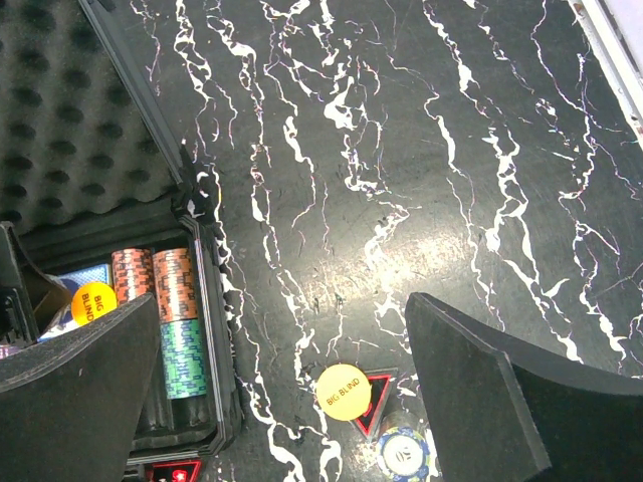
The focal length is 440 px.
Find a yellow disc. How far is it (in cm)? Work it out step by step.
Pixel: (343, 389)
Edge pixels: (315, 392), (370, 392)
Apparent size = 370 - 315 = 55 px
True size ≈ 4.8 cm
Distance from the camera = focal length * true size / apparent size = 440 * 4.8 / 55 = 38.4 cm
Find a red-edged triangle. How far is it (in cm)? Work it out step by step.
Pixel: (381, 377)
Edge pixels: (362, 432), (382, 370)
Apparent size = sqrt((382 - 362)^2 + (432 - 370)^2) = 65 px
True size ≈ 5.7 cm
Distance from the camera = focal length * true size / apparent size = 440 * 5.7 / 65 = 38.6 cm
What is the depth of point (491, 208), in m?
0.39
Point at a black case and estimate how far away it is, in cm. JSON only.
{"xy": [11, 130], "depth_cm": 38.3}
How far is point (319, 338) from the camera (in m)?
0.41
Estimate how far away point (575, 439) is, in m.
0.06
